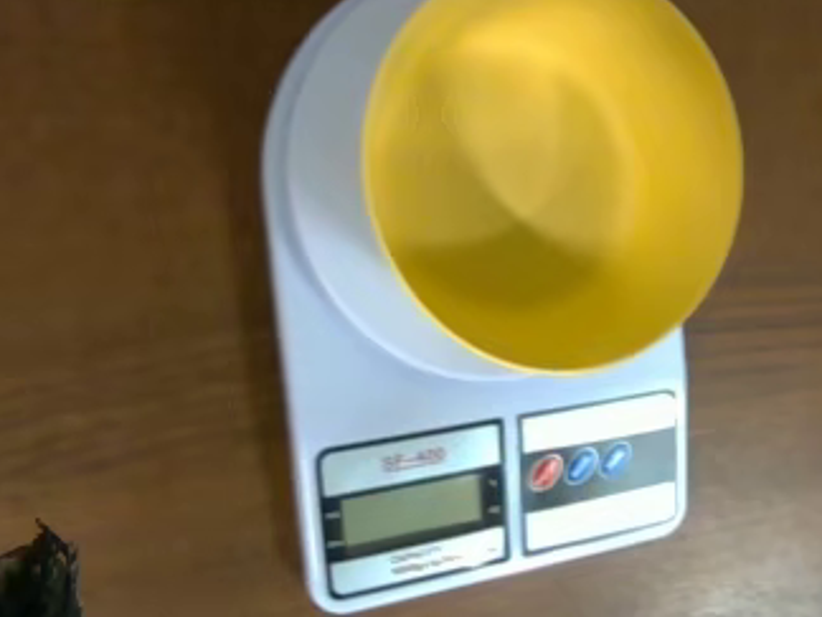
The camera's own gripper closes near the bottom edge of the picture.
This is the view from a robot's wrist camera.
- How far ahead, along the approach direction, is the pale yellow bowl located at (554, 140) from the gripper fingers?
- 8.1 in.
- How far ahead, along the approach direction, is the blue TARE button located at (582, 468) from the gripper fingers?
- 7.3 in.
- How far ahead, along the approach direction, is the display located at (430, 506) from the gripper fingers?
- 6.4 in.
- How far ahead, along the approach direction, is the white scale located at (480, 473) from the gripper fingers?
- 6.7 in.
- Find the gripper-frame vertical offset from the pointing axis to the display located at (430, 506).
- Down: 4.7 in.
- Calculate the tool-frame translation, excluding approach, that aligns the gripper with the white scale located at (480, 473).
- Right: 0.1 in, down: 4.4 in.
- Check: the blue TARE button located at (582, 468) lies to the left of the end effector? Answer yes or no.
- No.
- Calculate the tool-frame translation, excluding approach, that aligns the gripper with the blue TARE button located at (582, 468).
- Right: 1.7 in, down: 4.7 in.
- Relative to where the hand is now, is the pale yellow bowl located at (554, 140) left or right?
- Right.
